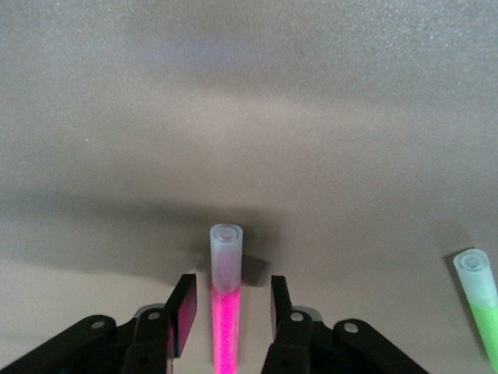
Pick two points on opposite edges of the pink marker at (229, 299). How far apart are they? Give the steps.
Physical size: about 1.5 cm
Edges: (212, 299), (240, 299)
Size in the image = 240 - 212 = 28 px
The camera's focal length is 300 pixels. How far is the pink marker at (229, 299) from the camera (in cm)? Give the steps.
Depth = focal length * physical size / size in the image = 300 * 1.5 / 28 = 16.1 cm
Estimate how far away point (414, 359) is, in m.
0.209
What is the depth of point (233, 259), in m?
0.142
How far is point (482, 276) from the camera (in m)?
0.151
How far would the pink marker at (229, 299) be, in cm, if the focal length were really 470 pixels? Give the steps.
Depth = focal length * physical size / size in the image = 470 * 1.5 / 28 = 25.2 cm
